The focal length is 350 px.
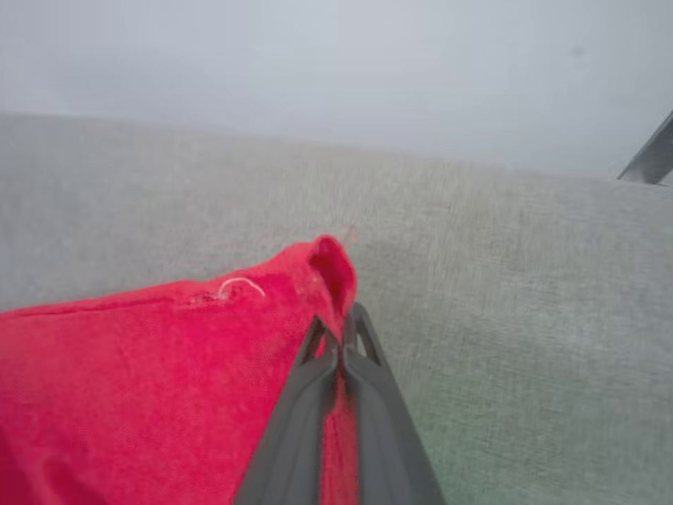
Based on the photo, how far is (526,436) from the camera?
129 mm

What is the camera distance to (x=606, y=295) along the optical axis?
152 mm

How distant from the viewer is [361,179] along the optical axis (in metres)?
0.22

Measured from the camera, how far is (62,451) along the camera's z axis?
15.6cm

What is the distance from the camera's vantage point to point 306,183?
0.23 metres

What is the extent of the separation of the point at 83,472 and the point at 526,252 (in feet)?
0.77

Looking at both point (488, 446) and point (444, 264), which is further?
point (444, 264)

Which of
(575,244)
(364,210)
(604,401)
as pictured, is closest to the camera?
(604,401)

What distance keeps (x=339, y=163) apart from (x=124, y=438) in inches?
7.64

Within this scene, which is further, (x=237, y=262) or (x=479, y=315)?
(x=237, y=262)

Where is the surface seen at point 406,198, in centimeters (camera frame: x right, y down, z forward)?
(4.2, -3.2, 20.6)

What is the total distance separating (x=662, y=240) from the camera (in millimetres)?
161

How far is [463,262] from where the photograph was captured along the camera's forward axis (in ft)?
0.57

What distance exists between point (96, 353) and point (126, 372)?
22 mm

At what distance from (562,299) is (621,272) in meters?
0.03

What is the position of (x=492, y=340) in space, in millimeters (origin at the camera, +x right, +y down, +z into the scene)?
(70, 39, 151)

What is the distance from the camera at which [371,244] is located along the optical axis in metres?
0.19

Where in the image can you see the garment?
(170, 351)
